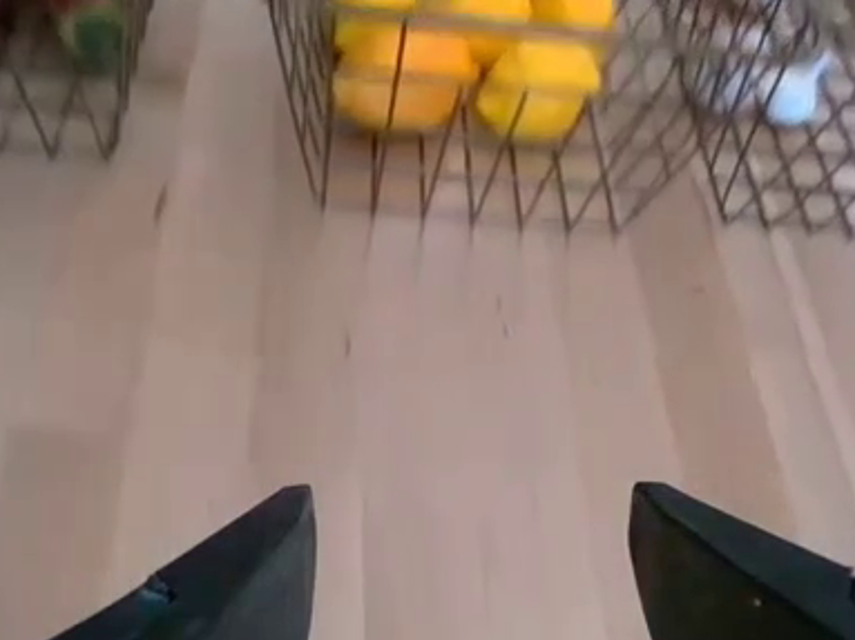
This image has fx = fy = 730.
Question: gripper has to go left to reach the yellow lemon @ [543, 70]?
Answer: Nope.

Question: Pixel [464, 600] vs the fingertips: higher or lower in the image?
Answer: Lower.

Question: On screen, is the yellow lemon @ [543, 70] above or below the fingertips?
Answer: Above.

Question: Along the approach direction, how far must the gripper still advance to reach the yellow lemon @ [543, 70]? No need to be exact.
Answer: 0.32 meters.

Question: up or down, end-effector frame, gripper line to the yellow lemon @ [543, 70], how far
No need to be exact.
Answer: 0.08 meters up.

